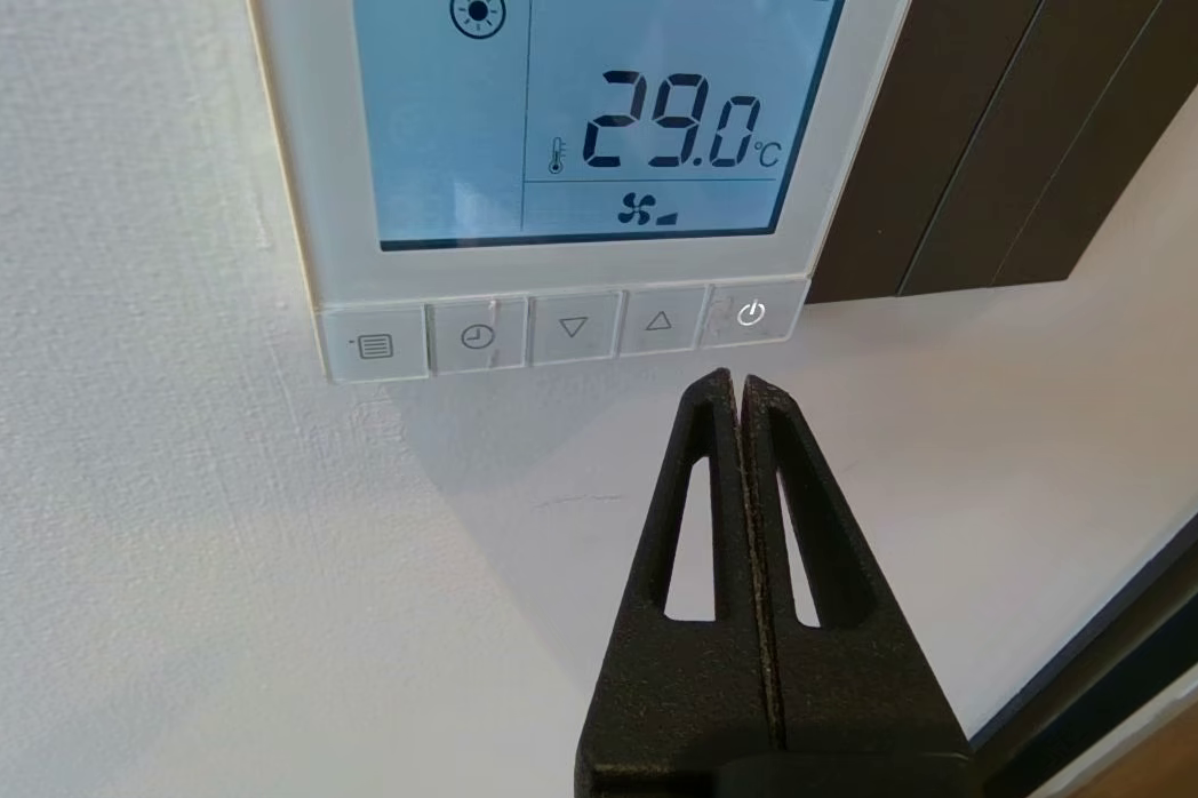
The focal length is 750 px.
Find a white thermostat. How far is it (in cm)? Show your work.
Location: (566, 158)
Edge pixels: (290, 190), (839, 190)
Apparent size = 839 - 290 = 549 px
Real size: about 8.5 cm
Distance = focal length * real size / apparent size = 750 * 8.5 / 549 = 11.6 cm
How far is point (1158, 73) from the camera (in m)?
0.145
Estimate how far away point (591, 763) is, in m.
0.073
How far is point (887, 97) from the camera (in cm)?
12.4
